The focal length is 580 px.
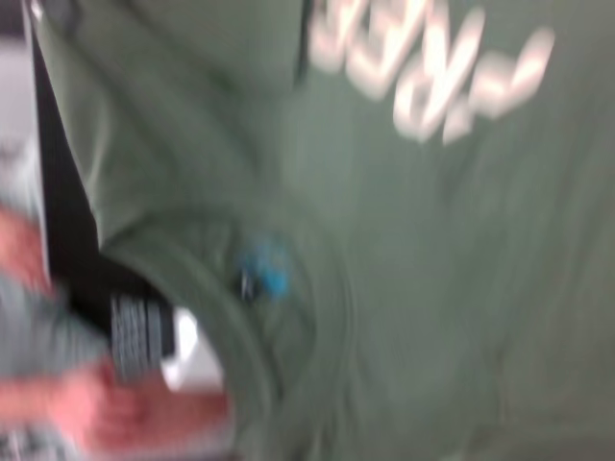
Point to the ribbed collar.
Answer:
[289, 318]

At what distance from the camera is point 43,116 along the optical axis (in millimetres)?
673

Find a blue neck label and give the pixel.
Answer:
(264,274)
